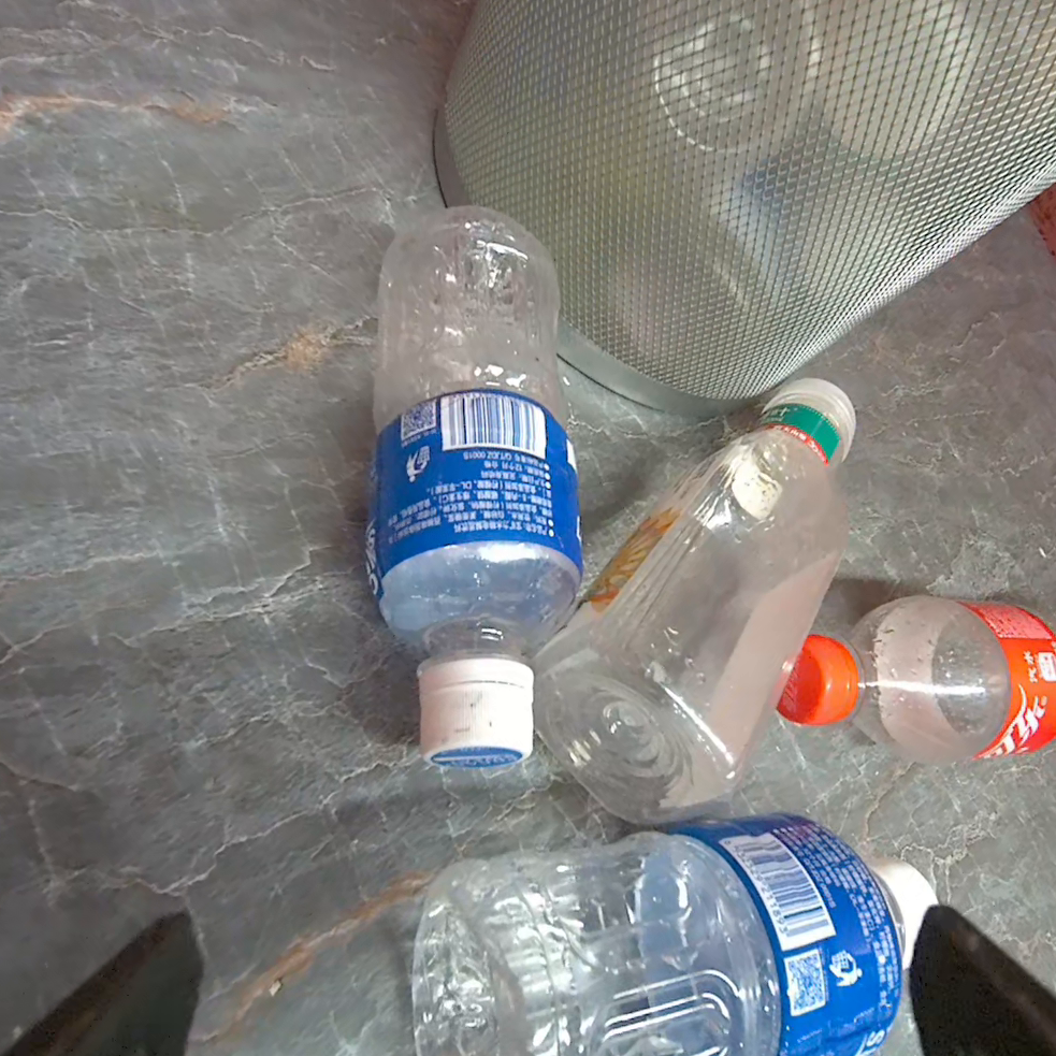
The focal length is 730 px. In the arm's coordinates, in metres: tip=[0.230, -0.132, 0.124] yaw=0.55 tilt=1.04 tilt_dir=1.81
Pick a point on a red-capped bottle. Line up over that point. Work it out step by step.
Red-capped bottle: pixel (972, 680)
Going straight down, the gripper lands at: (331, 963)
Error right in the image ~ 0.213 m
Error up in the image ~ 0.084 m
Image right, in the arm's axes = (cos(yaw), sin(yaw)) = (cos(0.55), sin(0.55)) = (0.853, 0.523)
Image up, in the arm's axes = (-sin(yaw), cos(yaw)) = (-0.523, 0.853)
Move = error right * image right + error up * image up = 0.213 * (0.853, 0.523) + 0.084 * (-0.523, 0.853) = (0.138, 0.183) m
Goal = tip + move = (0.230, -0.132) + (0.138, 0.183) = (0.368, 0.051) m
Distance to move = sqrt(0.138**2 + 0.183**2) = 0.229 m
Lined up before the move (within 0.02 m)? 0.229 >= 0.02, so no
